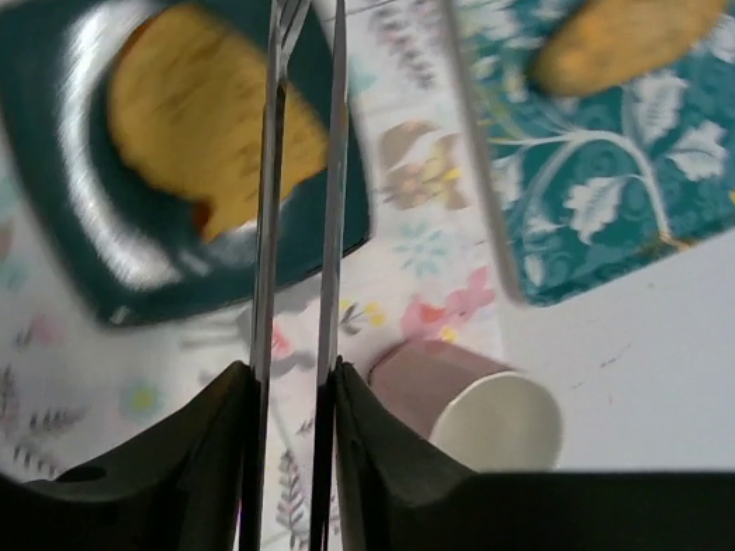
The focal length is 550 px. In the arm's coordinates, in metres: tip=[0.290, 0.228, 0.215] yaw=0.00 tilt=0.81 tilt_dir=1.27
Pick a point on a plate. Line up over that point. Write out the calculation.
Plate: pixel (128, 248)
Going straight down, the gripper lands at: (213, 303)
Offset right in the picture ≈ -0.046 m
Offset up in the picture ≈ 0.032 m
Picture right, in the arm's axes = (cos(yaw), sin(yaw)) = (cos(0.00), sin(0.00)) = (1.000, 0.000)
Picture up, in the arm's axes = (-sin(yaw), cos(yaw)) = (0.000, 1.000)
Move = offset right × picture right + offset up × picture up = -0.046 × (1.000, 0.000) + 0.032 × (0.000, 1.000) = (-0.046, 0.032) m
Goal = tip + move = (0.290, 0.228) + (-0.046, 0.032) = (0.244, 0.260) m
Distance to move = √((-0.046)² + 0.032²) = 0.056 m
Lined up before moving (within 0.02 m)? 0.056 ≥ 0.02, so no
